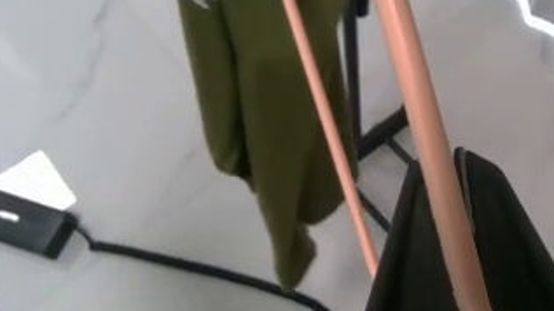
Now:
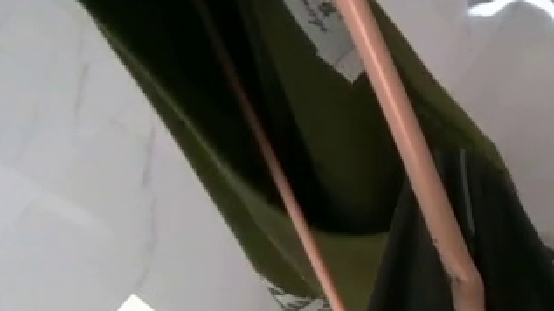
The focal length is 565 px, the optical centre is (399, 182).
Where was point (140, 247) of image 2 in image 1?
[74, 83]
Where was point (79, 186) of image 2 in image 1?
[28, 5]
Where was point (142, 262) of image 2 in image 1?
[71, 98]
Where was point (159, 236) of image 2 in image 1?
[96, 80]
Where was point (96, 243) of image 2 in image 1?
[30, 65]
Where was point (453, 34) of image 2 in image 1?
out of view
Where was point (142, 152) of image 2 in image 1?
out of view
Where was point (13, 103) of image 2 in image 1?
out of view
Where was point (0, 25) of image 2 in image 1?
out of view
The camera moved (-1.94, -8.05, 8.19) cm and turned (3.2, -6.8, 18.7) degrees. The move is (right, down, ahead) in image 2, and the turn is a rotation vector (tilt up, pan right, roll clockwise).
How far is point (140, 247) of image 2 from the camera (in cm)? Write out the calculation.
In image 1: (74, 83)
Lens distortion: small
With the camera's turn undone = (74, 83) rotated by (-3.2, 6.8, -18.7) degrees = (149, 211)
Parallax in y = 211 − 247 = -36 px
Pixels from centre = 211 − 182 = 29 px
Depth = (focal length × move down − pixels from centre × move ahead) ÷ parallax = (565 × (-8.05) − 29 × 8.19) ÷ (-36) = (-4548.25 − 237.51) ÷ (-36) = -4785.76 ÷ (-36) = 132.9 cm
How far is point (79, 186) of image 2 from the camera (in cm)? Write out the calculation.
In image 1: (28, 5)
Lens distortion: too large to triangulate
Estimated depth ≈ 145.7 cm
